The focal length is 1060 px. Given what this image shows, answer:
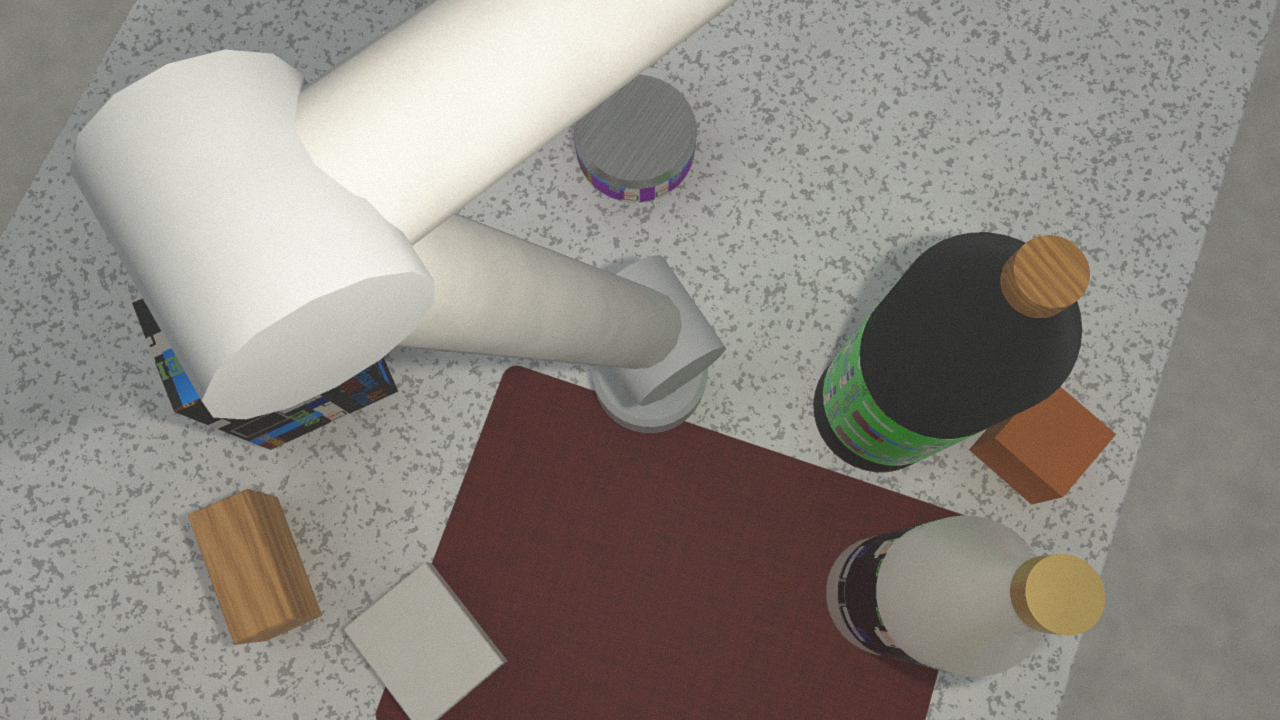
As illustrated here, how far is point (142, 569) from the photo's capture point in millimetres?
697

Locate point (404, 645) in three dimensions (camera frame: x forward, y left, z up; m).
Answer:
(0.664, 0.148, -0.179)

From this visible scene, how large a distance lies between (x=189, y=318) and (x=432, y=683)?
48.8 centimetres

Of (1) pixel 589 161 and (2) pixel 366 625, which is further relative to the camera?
(1) pixel 589 161

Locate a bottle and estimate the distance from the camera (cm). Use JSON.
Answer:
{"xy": [959, 595], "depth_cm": 46.8}

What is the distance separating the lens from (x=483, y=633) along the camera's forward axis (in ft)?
2.219

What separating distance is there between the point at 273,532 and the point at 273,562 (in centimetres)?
2.8

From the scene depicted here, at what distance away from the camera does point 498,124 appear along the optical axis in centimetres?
25.0

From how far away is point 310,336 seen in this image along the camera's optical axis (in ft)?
0.758

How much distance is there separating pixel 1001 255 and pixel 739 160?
0.335 metres

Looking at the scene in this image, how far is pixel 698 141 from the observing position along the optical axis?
76.3cm

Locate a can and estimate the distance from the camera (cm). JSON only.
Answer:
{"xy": [637, 141], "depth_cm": 72.5}

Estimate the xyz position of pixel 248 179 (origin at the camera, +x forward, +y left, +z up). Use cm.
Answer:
(22.2, 8.2, 3.8)

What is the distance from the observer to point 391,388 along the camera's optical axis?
27.84 inches

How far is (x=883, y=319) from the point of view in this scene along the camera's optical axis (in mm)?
517

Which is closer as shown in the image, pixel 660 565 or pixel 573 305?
pixel 573 305

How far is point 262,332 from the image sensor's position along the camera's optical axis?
0.705 ft

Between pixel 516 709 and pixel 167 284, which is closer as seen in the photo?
pixel 167 284

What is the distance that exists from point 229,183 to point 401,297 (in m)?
0.044
